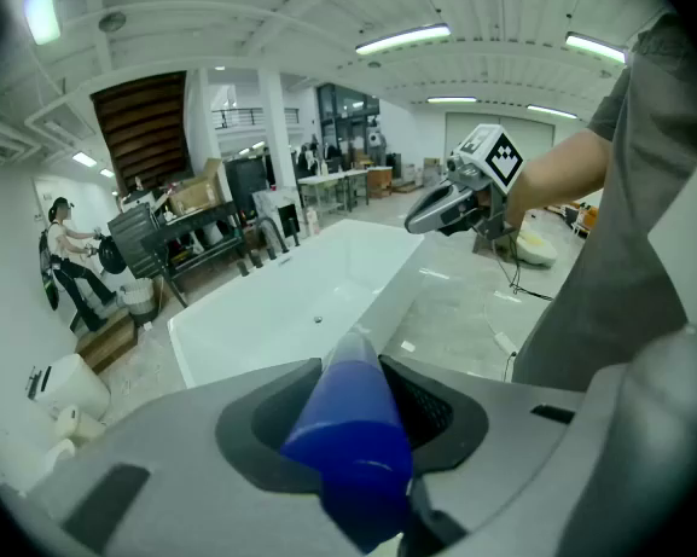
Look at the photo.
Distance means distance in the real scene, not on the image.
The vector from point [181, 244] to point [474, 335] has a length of 341 cm.
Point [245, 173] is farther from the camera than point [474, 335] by 105 cm.
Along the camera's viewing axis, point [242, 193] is 231 cm out.
